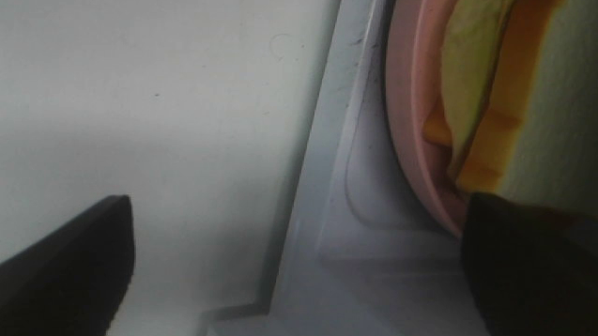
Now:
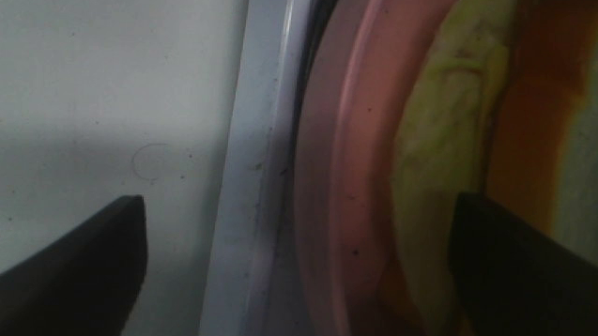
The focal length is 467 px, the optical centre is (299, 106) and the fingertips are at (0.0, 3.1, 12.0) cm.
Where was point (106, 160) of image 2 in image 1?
[255, 39]
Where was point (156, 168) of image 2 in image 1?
[283, 50]
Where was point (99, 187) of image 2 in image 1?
[250, 55]
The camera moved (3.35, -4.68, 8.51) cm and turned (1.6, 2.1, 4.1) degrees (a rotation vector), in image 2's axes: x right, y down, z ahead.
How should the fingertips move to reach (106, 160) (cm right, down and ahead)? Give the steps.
In image 1: (255, 39)
Lens distortion: small
Without the rotation = (255, 39) rotated by (-1.6, -2.1, -4.1) degrees = (234, 56)
Disparity in x = 234 - 106 = 128 px
Pixels from centre = 234 - 299 = -65 px
Depth = (focal length * move right - pixels from centre * move ahead) / disparity = (467 * 3.35 - (-65) * 8.51) / 128 = (1564.45 - (-553.15)) / 128 = 2117.6 / 128 = 16.5 cm
Right of the camera = (x - centre x) * depth / focal length = (106 - 299) * 16.5 / 467 = -6.8 cm
Down from the camera = (y - centre y) * depth / focal length = (160 - 106) * 16.5 / 467 = 1.9 cm
Offset = (right, down, depth) - fingertips = (-6.8, 1.9, 16.5) - (0.0, 3.1, 12.0) = (-6.8, -1.2, 4.5) cm
Between the fingers? no
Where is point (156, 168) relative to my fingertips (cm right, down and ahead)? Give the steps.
In image 1: (283, 50)
Lens distortion: small
Without the rotation = (283, 50) rotated by (-1.6, -2.1, -4.1) degrees = (262, 65)
Disparity in x = 262 - 156 = 106 px
Pixels from centre = 262 - 299 = -37 px
Depth = (focal length * move right - pixels from centre * move ahead) / disparity = (467 * 3.35 - (-37) * 8.51) / 106 = (1564.45 - (-314.87)) / 106 = 1879.32 / 106 = 17.7 cm
Right of the camera = (x - centre x) * depth / focal length = (156 - 299) * 17.7 / 467 = -5.4 cm
Down from the camera = (y - centre y) * depth / focal length = (168 - 106) * 17.7 / 467 = 2.3 cm
Offset = (right, down, depth) - fingertips = (-5.4, 2.3, 17.7) - (0.0, 3.1, 12.0) = (-5.4, -0.8, 5.7) cm
Between the fingers? no
